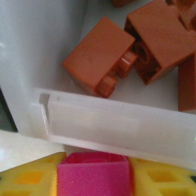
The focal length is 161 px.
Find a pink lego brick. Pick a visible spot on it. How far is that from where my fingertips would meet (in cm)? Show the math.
Where the fingertips would meet: at (95, 160), depth ≈ 9.3 cm
Pink lego brick: at (94, 173), depth ≈ 6.8 cm
Forward = object depth − fingertip depth = 6.8 − 9.3 = -2.5 cm
Right of the fingertips ≈ -0.1 cm
Down from the fingertips ≈ -0.4 cm
Straight-line distance = √(forward² + right² + down²) = √((-2.5)² + (-0.1)² + (-0.4)²) = 2.5 cm
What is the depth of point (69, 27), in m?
0.083
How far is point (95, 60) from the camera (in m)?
0.073
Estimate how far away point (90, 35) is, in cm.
7.5
